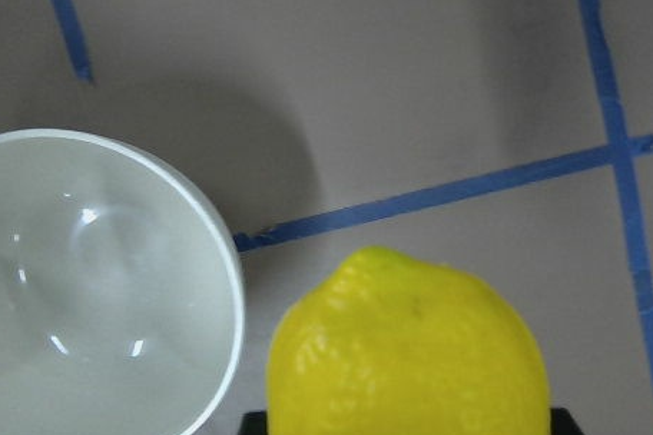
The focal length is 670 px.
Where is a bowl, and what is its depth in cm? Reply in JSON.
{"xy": [70, 289], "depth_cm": 35.0}
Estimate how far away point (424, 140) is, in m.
0.327
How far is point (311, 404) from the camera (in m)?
0.141
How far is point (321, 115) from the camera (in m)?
0.327
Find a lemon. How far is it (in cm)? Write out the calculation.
Pixel: (407, 389)
Opposite edges: (268, 397), (547, 397)
Span in pixels = 547 - 268 = 279 px
Actual span: about 6.3 cm
Distance from the camera = focal length * actual span / span in pixels = 670 * 6.3 / 279 = 15.1 cm
